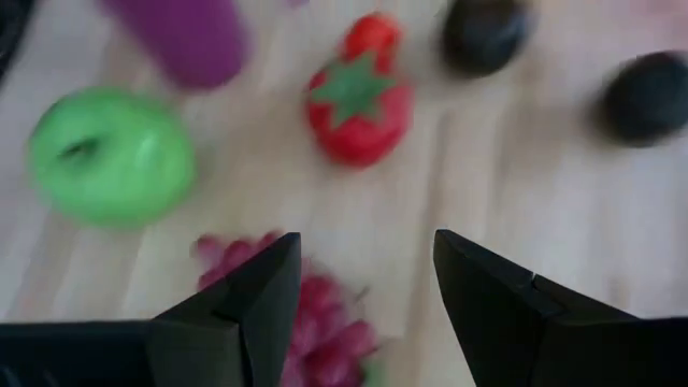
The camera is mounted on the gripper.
Determine whether the dark round fruit at column 646, row 96 is within 300 mm of the end-effector fingertips.
A. No
B. Yes
B
Relative to the gripper, how far over to the left or right is the tomato at column 359, row 129?
Left 2 mm.
In the tool frame, what's the up-or-down component of the offset to the tomato at column 359, row 129 from the tool axis?
A. up 21 mm
B. down 21 mm
A
What distance separates the tomato at column 359, row 129 from the camera?
A. 87 mm
B. 184 mm
C. 41 mm
B
